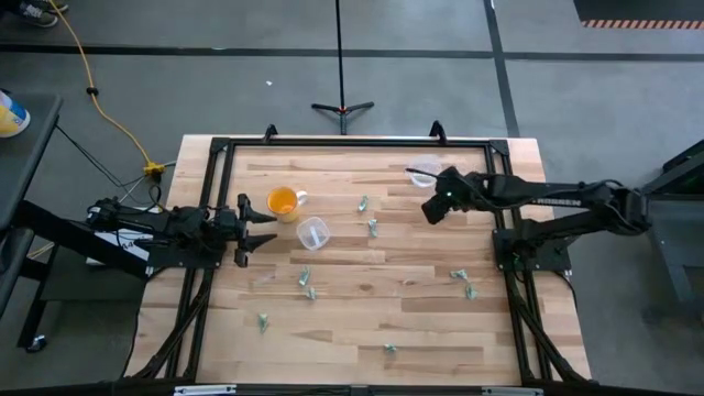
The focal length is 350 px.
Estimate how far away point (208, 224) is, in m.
0.854
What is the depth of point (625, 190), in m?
0.712
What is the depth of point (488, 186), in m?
0.783
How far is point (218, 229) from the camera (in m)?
0.848
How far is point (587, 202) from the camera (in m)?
0.691
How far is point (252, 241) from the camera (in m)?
0.848
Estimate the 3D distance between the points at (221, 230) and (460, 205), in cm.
57.8
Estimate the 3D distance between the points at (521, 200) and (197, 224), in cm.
71.7
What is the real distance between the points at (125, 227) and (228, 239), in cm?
30.4
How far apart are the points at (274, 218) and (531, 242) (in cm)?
65.9
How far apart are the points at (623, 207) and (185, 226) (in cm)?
91.6
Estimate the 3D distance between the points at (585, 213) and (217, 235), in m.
0.849
